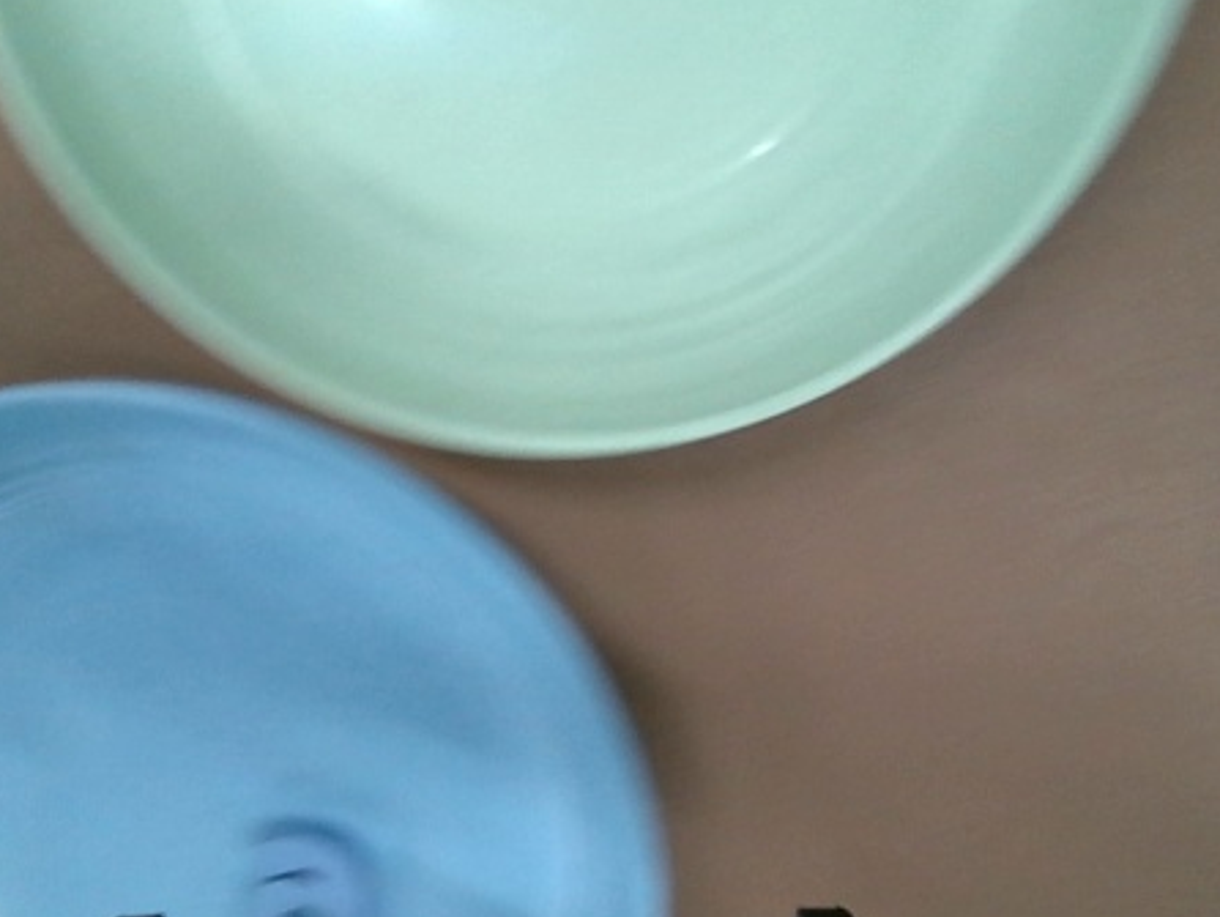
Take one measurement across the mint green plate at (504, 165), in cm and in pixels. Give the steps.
True span: about 18.4 cm
Opposite edges: (36, 166), (1095, 166)
Span in the image = 1095 - 36 = 1059 px
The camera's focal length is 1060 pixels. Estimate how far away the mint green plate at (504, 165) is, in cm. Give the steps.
Depth = focal length * true span / span in the image = 1060 * 18.4 / 1059 = 18.4 cm
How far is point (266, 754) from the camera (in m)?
0.225
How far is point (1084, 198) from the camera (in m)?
0.197
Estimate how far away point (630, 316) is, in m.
0.194
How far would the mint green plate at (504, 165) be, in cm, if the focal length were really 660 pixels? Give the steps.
Depth = focal length * true span / span in the image = 660 * 18.4 / 1059 = 11.5 cm
